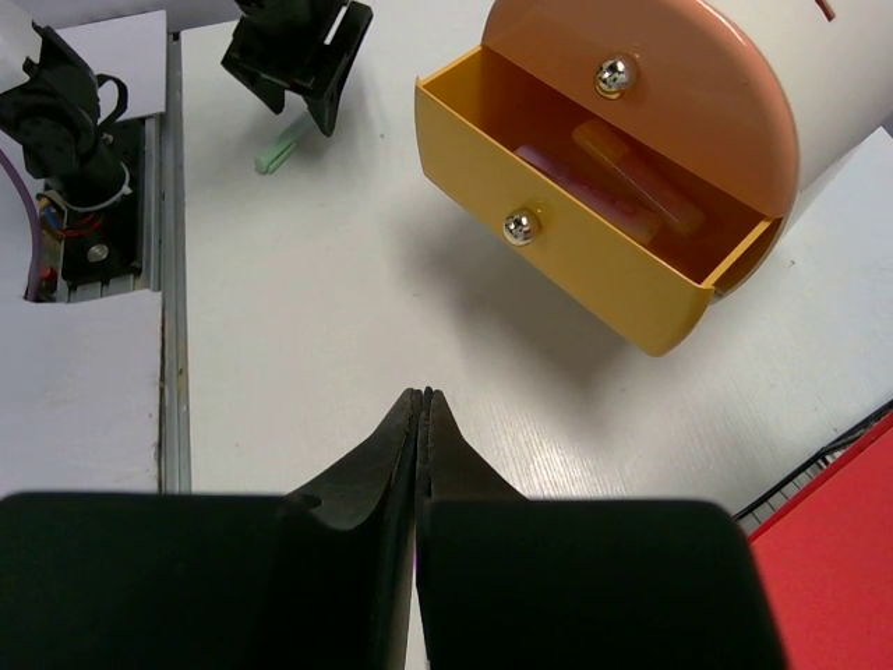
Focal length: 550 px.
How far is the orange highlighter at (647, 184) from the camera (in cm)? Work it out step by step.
Real size ≈ 11.4 cm
Edges: (581, 124), (696, 228)
Apparent size = √((696 - 581)² + (228 - 124)²) = 155 px
Distance = focal length × real size / apparent size = 550 × 11.4 / 155 = 40.5 cm
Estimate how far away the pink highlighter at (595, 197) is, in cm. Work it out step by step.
Real size ≈ 11.4 cm
Edges: (516, 150), (655, 233)
Apparent size = √((655 - 516)² + (233 - 150)²) = 162 px
Distance = focal length × real size / apparent size = 550 × 11.4 / 162 = 38.7 cm
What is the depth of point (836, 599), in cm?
13.1
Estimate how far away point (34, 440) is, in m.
0.433
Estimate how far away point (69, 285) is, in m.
0.499
